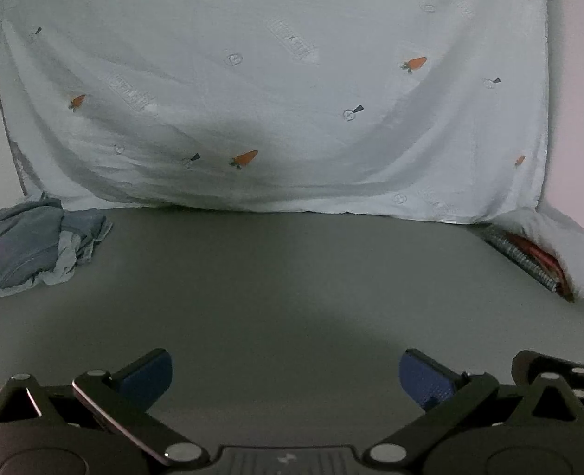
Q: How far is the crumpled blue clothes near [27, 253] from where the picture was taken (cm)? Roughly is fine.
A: Roughly 50 centimeters.
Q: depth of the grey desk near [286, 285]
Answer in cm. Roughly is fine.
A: Roughly 64 centimeters.
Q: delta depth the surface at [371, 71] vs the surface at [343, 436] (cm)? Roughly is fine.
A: Roughly 41 centimeters.
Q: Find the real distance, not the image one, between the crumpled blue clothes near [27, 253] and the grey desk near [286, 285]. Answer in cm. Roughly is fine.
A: Roughly 51 centimeters.
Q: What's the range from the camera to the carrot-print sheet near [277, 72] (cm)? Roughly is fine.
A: Roughly 76 centimeters.
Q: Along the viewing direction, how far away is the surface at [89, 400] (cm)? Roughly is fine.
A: Roughly 7 centimeters.
